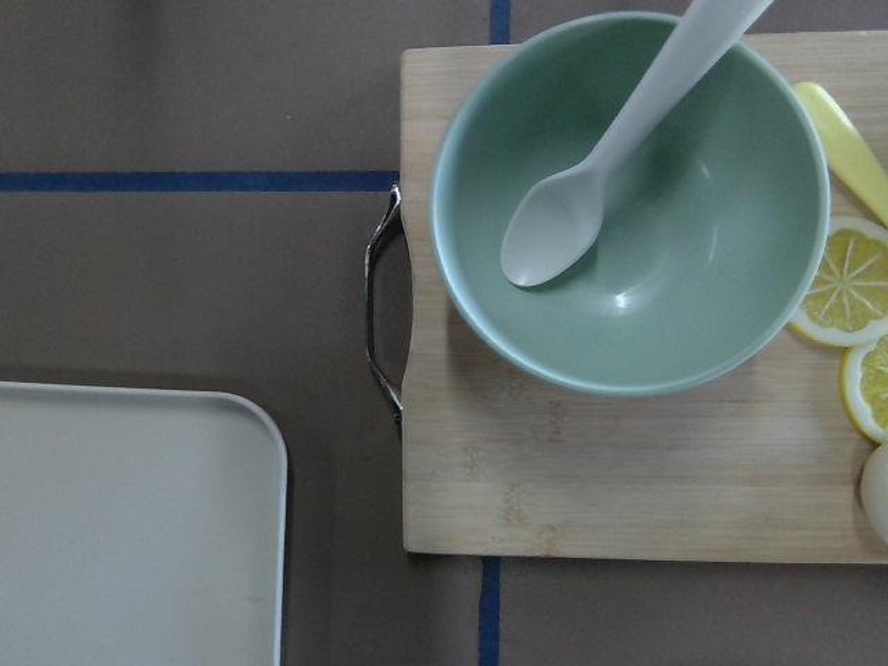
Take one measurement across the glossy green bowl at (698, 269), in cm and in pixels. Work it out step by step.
True span: about 13.5 cm
Opposite edges: (448, 132), (811, 280)
Apparent span = sqrt((811 - 448)^2 + (280 - 132)^2) = 392 px
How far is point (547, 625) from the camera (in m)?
0.31
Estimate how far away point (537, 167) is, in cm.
27.3
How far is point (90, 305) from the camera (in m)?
0.33
